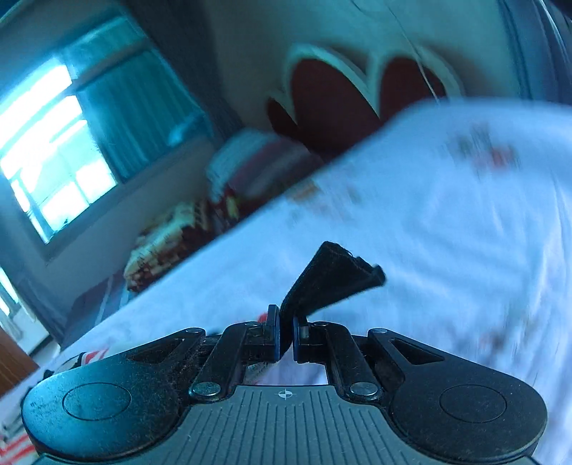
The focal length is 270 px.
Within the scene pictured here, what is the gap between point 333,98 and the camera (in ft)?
3.546

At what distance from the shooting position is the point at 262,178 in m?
1.180

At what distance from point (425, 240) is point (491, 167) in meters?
0.162

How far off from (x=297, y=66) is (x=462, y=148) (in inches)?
44.76

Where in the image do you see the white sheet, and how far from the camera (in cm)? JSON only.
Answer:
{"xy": [446, 233], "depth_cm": 22.3}

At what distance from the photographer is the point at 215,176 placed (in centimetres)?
139.5

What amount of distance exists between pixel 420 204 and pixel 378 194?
0.231ft

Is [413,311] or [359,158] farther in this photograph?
[359,158]

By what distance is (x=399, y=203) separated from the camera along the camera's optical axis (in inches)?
11.71

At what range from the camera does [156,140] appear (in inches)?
65.14

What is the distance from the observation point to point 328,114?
1.198 meters

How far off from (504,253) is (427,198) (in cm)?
12.5

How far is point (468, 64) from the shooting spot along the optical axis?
19.28 inches

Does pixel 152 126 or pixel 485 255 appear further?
pixel 152 126

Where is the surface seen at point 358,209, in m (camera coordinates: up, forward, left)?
(0.047, 0.328, -0.092)

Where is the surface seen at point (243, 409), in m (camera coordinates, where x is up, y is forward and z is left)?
(-0.036, 0.050, 0.009)

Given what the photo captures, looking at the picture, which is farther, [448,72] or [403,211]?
[448,72]

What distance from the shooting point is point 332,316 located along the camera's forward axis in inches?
8.23
